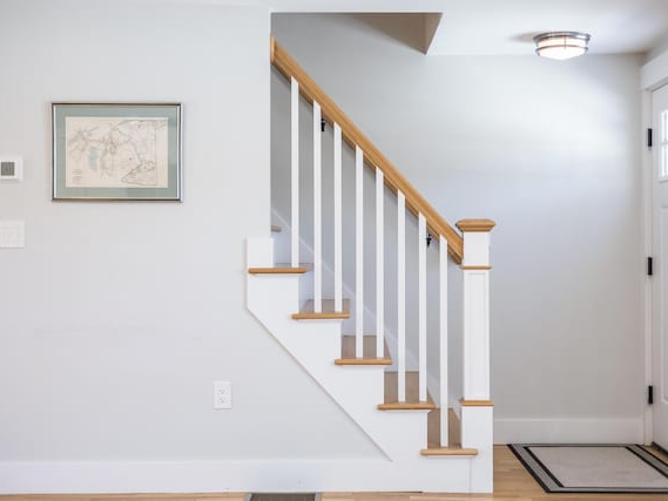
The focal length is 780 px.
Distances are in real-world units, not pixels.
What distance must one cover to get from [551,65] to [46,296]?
282 cm

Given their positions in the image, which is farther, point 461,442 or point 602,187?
point 602,187

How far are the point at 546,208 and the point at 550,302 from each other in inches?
20.1

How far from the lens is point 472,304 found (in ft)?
11.0

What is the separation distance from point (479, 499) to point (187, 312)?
4.82ft

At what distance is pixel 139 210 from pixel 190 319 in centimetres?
52

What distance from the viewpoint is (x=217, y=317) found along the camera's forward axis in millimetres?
3383

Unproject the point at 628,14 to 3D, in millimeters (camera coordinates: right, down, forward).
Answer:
(1326, -1061, 3520)

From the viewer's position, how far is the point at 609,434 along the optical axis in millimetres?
4249

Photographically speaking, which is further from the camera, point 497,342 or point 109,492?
point 497,342

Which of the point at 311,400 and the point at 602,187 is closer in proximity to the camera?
the point at 311,400

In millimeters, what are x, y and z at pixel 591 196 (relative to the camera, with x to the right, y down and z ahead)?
(1398, -294, 4257)

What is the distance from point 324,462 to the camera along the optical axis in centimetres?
338

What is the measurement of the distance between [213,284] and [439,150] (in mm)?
1542

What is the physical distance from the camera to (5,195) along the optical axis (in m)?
3.38

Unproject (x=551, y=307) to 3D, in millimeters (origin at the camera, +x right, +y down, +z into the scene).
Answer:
(1183, 313, 4265)

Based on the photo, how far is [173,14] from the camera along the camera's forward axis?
3366 mm

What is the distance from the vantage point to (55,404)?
3.37m

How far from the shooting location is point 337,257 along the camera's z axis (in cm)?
340

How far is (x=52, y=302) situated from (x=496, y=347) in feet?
7.53

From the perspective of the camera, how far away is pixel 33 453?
337 centimetres
